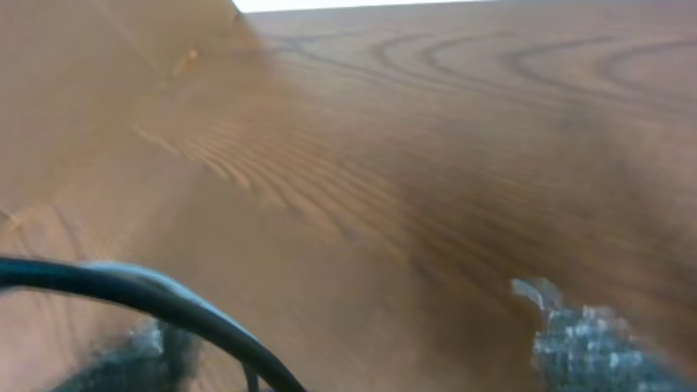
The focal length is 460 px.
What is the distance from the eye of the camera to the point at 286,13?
853mm

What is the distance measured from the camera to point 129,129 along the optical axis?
0.87 m

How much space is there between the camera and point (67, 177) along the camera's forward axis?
864mm

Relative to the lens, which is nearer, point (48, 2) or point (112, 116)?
point (48, 2)

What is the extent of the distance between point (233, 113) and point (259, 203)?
0.23 m

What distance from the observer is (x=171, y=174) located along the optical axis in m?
0.67

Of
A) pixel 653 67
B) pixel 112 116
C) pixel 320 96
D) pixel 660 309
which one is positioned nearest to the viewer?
pixel 660 309

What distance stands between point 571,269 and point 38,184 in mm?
907

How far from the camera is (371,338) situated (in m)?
0.34

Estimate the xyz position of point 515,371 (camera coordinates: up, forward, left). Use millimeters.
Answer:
(-107, 280, -102)

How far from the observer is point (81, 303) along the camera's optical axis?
1.860 ft

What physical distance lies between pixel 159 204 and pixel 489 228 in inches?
18.09

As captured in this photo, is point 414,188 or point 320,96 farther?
point 320,96

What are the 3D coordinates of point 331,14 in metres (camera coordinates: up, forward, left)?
(0.301, 0.755, 0.028)

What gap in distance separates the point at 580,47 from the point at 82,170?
0.83 meters

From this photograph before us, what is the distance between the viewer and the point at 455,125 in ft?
1.45

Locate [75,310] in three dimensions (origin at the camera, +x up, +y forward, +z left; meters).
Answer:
(-0.140, 0.565, 0.333)

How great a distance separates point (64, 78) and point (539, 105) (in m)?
0.81

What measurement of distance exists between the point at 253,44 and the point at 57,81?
357 mm

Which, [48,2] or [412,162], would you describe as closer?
[412,162]

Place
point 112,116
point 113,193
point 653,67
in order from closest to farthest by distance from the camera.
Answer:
point 653,67 → point 113,193 → point 112,116

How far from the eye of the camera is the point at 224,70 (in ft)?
2.71

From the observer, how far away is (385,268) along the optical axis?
377 mm
